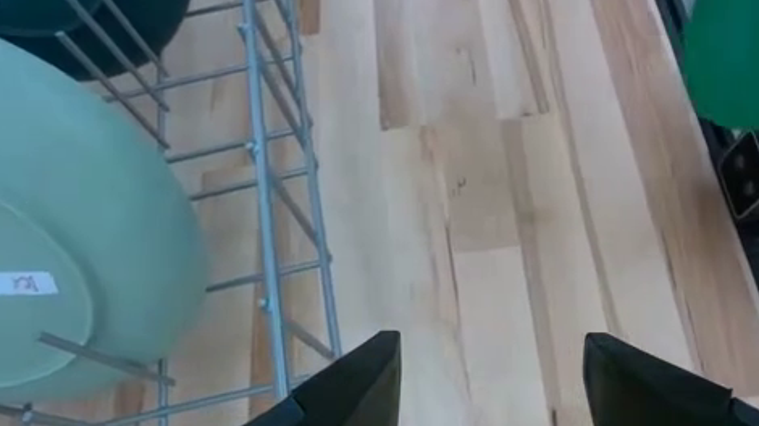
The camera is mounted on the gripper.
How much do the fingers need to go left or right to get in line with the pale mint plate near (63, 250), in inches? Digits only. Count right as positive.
-6.2
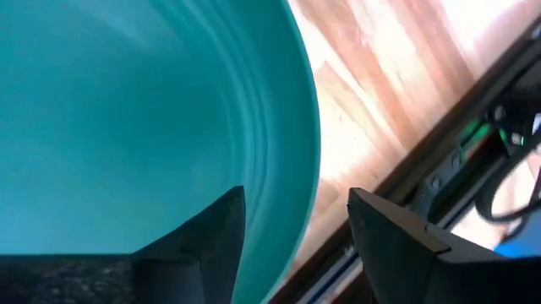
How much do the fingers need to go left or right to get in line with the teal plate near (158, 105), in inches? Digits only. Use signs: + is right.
-2.6
